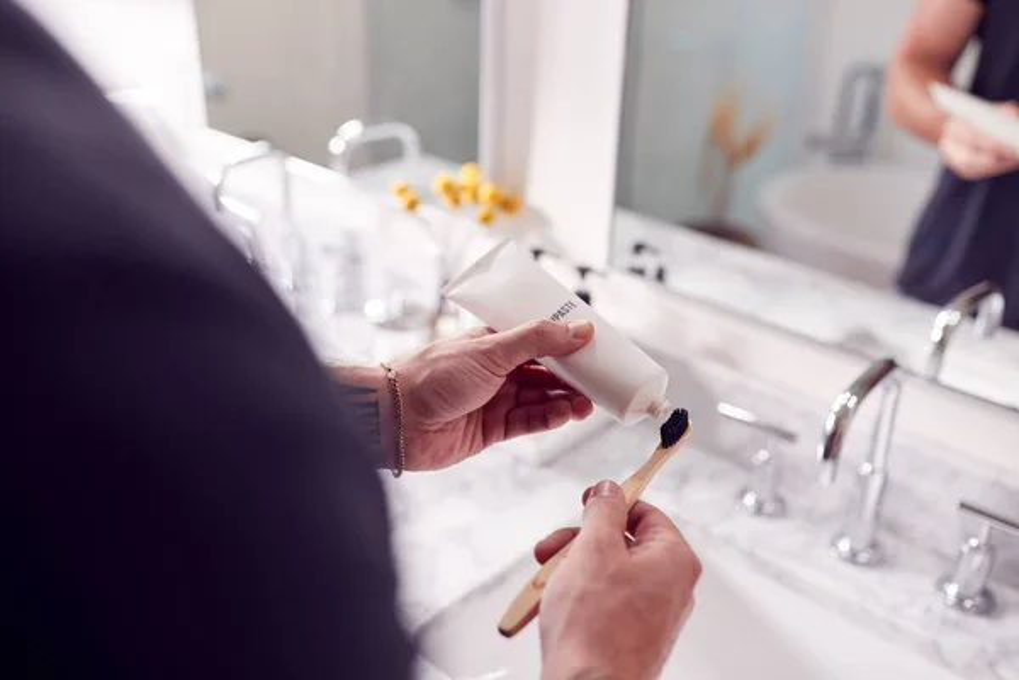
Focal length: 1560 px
[request] what is distance of the white container at pixel x=549, y=300 to the camera
1. 1.040 metres
2. 1.541 metres
3. 2.285 metres
[reply] 1.
[request] what is distance of the gold bracelet to the camera
1. 1.044 metres
2. 0.383 metres
3. 0.632 metres
[reply] 1.
[request] what is distance of the toothbrush to the camera
1. 0.971 metres
2. 0.497 metres
3. 1.898 metres
4. 0.254 metres
[reply] 1.
